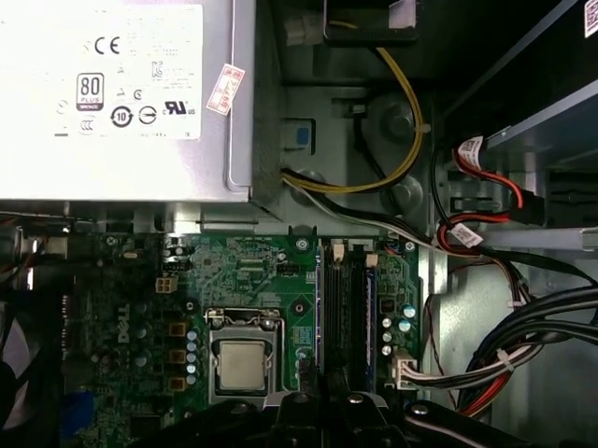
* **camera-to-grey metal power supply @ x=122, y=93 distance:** 114 millimetres
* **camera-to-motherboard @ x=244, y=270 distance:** 253 millimetres
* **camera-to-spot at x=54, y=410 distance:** 201 millimetres
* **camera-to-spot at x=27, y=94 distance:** 115 millimetres
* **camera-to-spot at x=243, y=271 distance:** 253 millimetres
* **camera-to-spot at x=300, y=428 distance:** 87 millimetres
